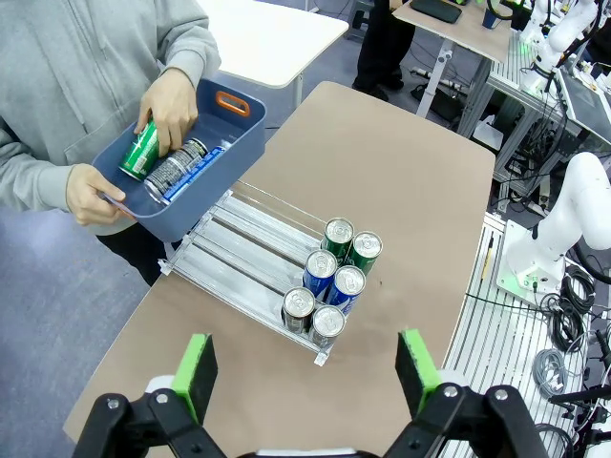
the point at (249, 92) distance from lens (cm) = 237.1
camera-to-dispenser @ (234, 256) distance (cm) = 70.3
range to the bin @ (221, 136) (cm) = 61.3
